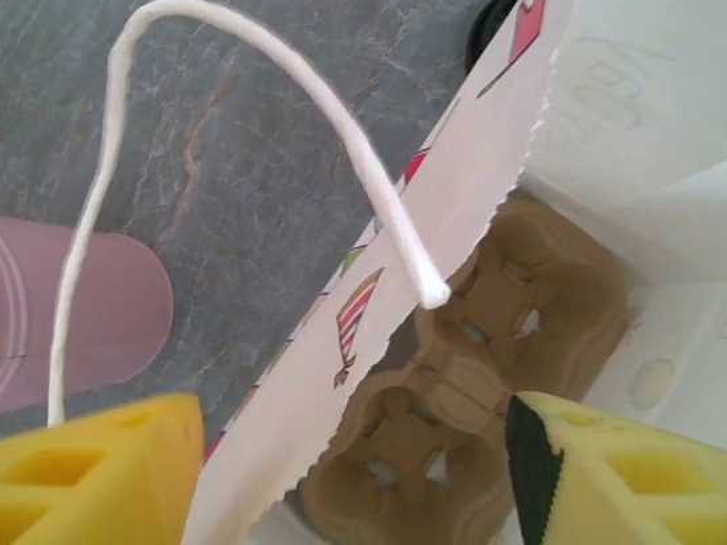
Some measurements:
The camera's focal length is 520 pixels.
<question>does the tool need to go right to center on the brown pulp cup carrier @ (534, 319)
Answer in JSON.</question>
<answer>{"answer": true}</answer>
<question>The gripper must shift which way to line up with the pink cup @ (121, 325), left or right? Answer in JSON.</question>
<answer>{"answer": "left"}</answer>
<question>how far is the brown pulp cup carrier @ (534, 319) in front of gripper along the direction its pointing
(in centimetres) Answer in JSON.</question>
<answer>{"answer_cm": 19.4}</answer>
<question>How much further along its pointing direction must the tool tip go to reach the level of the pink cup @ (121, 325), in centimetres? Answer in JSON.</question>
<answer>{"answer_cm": 17.6}</answer>
